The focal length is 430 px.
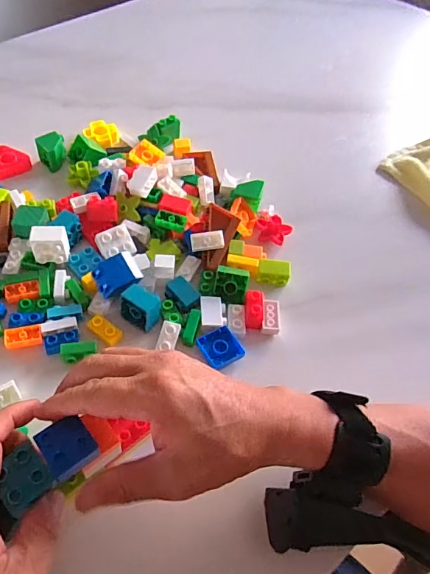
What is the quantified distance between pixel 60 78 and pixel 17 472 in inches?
22.26

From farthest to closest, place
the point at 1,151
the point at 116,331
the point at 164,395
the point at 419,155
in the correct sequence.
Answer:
the point at 419,155 → the point at 1,151 → the point at 116,331 → the point at 164,395

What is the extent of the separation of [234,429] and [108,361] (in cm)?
9.0

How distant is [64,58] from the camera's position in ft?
2.054

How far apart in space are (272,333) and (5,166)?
0.369m

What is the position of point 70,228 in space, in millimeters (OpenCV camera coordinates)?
(-151, -60, 433)

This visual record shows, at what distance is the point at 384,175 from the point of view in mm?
571

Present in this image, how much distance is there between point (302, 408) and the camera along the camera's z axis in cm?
28.5

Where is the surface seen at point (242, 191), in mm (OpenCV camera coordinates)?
(28, -105, 492)

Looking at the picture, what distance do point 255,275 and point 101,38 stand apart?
484mm

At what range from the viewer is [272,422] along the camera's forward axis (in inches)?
10.57

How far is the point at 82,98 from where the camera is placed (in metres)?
0.617

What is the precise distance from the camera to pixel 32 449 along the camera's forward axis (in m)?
0.255

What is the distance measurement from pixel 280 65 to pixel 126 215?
43.2 centimetres

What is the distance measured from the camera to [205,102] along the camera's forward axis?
658mm

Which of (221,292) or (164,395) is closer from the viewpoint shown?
(164,395)

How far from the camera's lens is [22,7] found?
93.3cm

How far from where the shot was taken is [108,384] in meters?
0.248

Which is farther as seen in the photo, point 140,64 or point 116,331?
point 140,64

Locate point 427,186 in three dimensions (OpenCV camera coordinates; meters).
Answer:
(0.249, -0.118, 0.553)

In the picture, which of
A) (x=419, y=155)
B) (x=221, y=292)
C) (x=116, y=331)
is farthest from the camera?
(x=419, y=155)

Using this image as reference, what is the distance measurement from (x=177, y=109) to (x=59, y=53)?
7.54 inches

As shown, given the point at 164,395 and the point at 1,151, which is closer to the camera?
the point at 164,395
